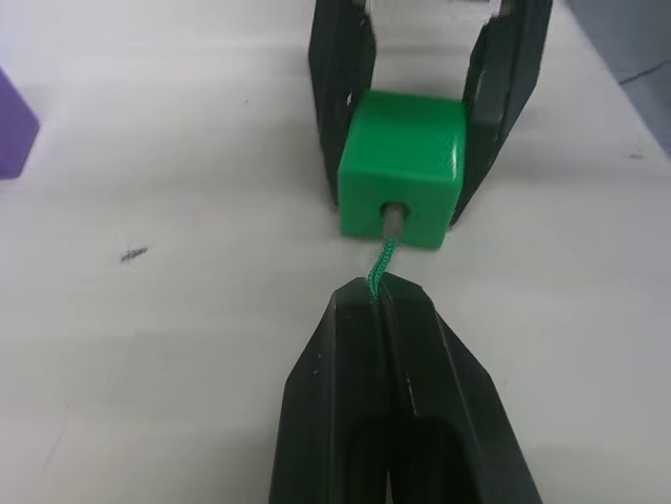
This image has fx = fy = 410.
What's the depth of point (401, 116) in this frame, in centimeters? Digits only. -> 10.6
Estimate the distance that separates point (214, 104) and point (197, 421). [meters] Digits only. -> 0.115
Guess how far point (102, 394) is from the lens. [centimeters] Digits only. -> 9.4
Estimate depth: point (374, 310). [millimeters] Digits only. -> 76
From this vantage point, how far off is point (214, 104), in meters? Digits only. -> 0.156
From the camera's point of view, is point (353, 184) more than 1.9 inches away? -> yes
